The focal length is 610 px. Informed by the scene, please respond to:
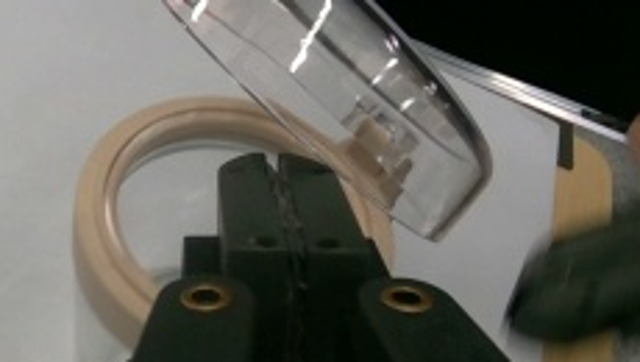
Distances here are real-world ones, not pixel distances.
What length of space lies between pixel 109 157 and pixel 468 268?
0.195m

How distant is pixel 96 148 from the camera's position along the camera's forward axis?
0.146m

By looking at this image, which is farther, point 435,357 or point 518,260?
point 518,260

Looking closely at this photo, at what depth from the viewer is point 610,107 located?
132.6 cm

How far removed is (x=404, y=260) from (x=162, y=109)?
0.512 feet

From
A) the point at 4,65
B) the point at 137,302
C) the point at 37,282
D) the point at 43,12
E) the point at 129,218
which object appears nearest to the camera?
the point at 137,302

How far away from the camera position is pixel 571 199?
0.358 metres

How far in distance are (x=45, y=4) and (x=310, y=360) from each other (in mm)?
300

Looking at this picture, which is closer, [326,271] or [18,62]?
[326,271]

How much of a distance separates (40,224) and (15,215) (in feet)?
0.035

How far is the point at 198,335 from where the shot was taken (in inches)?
2.70

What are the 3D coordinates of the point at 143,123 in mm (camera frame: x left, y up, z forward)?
(47, 15, 155)

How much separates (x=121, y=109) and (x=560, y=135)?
0.259 meters

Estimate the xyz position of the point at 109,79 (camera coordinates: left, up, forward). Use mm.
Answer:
(105, 51, 294)

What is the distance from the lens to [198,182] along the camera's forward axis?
0.889 feet

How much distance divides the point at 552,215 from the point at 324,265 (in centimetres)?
27.7

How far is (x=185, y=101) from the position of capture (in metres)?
0.164

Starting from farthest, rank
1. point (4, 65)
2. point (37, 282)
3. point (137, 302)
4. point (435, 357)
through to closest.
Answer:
1. point (4, 65)
2. point (37, 282)
3. point (137, 302)
4. point (435, 357)

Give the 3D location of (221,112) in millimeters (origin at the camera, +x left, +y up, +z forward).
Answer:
(28, 19, 166)

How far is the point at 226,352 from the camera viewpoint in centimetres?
6.6

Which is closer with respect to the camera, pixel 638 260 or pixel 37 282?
pixel 638 260

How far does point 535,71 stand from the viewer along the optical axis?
1.279 meters

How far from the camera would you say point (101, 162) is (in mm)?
143
